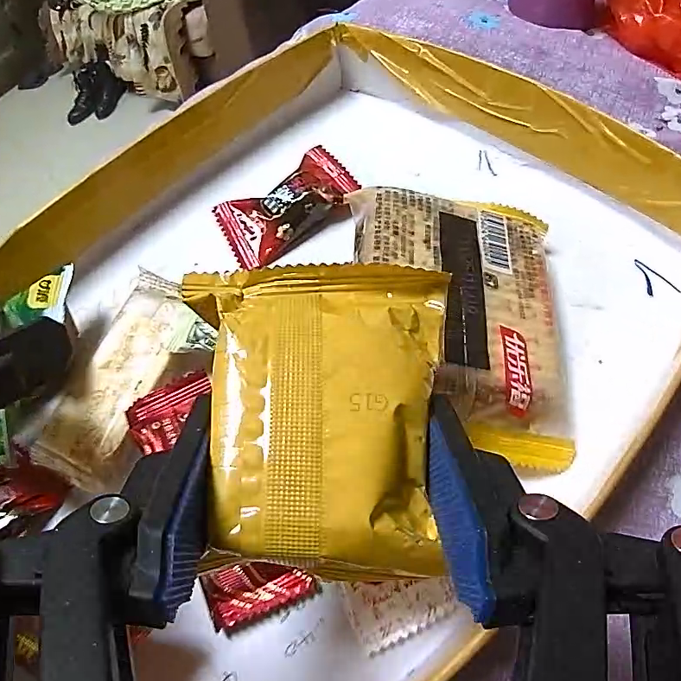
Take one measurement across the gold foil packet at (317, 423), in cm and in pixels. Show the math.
Physical span ≈ 4.4 cm
Opposite edges: (211, 423), (427, 423)
Span in pixels = 427 − 211 = 216 px
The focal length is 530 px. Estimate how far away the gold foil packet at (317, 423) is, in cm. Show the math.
Depth = focal length × physical span / span in pixels = 530 × 4.4 / 216 = 10.8 cm
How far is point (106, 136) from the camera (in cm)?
183.8
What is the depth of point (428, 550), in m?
0.094
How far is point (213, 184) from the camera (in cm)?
26.2
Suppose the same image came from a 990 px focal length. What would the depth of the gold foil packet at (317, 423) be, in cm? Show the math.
Depth = focal length × physical span / span in pixels = 990 × 4.4 / 216 = 20.2 cm
